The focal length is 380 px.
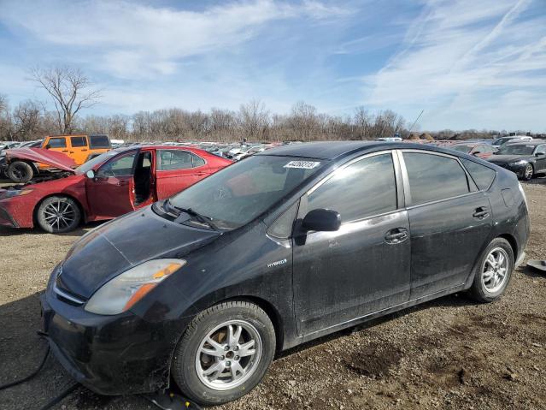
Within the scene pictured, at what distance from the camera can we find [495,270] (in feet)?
12.7

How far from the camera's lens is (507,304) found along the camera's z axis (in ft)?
12.7

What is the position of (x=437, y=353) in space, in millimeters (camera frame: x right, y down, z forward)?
(1290, 1163, 3004)

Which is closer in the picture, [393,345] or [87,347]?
[87,347]

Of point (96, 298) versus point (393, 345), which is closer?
point (96, 298)

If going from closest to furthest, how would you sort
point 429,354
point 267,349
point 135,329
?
1. point 135,329
2. point 267,349
3. point 429,354

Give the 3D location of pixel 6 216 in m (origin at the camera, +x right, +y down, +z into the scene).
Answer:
(-4.46, 0.20, 6.41)

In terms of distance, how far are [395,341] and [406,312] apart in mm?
581

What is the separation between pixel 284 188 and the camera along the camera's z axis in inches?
115

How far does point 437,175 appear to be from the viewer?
3.52m

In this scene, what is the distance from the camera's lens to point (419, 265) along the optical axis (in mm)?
3177

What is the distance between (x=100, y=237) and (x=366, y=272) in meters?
2.07

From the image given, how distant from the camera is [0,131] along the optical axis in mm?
60494

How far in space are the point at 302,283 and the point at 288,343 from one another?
43 centimetres

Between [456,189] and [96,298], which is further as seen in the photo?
[456,189]

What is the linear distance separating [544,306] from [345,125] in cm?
6603

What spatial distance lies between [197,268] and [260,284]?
0.41 meters

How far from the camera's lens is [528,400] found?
8.09 ft

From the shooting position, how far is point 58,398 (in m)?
2.45

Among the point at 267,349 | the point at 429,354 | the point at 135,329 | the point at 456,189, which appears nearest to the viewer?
the point at 135,329

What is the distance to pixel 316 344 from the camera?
3.13m

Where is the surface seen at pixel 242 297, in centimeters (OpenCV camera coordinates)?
(-20, 59, 244)

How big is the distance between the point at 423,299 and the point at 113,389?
97.9 inches
